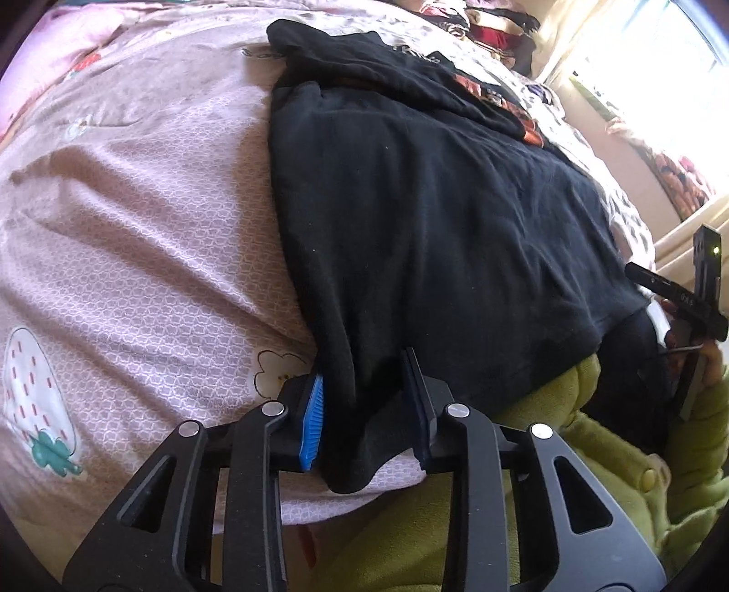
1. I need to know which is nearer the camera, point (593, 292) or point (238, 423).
point (238, 423)
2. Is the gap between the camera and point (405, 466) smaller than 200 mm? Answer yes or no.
Yes.
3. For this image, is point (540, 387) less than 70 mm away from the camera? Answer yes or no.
No.
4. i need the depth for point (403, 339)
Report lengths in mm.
125
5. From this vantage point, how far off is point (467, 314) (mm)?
137
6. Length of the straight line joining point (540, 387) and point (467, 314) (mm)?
72
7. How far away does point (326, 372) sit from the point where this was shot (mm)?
99
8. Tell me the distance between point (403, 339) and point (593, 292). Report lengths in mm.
214
